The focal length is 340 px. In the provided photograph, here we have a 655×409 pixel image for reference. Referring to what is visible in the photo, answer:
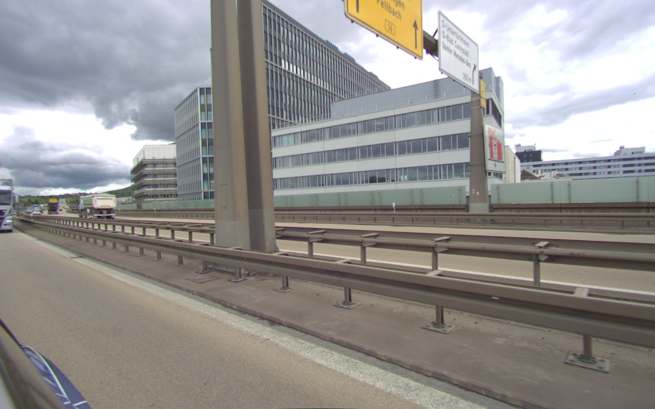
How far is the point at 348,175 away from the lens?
52.2 meters

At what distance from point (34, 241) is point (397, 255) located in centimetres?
1837

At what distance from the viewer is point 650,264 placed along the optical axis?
3.81 m

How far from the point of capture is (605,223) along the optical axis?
14.7m

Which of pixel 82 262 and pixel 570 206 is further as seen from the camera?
pixel 570 206

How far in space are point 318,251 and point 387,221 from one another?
13.8m

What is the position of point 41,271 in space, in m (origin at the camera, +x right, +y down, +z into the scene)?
(-6.85, 1.61, 8.31)

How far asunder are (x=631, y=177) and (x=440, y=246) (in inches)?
558

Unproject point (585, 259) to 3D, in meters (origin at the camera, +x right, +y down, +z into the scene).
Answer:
(3.19, 0.67, 4.12)

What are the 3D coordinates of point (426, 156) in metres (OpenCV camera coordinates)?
(13.94, -6.11, 45.59)

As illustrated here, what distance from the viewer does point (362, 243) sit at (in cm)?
590

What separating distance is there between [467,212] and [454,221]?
187cm

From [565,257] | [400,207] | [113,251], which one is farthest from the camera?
[400,207]

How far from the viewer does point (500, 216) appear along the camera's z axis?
16373 mm

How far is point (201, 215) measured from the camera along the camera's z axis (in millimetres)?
40744

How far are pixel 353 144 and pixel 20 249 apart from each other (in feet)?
141

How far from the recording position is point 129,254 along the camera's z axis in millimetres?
10421

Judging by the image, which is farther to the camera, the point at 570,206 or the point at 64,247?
the point at 570,206

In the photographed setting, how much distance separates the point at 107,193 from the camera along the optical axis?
142ft

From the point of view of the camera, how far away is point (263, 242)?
7229mm

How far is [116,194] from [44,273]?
1617 inches

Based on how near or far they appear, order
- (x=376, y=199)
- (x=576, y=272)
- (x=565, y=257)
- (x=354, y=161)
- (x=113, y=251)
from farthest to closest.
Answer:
1. (x=354, y=161)
2. (x=376, y=199)
3. (x=113, y=251)
4. (x=576, y=272)
5. (x=565, y=257)

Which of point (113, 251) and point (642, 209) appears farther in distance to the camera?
point (642, 209)
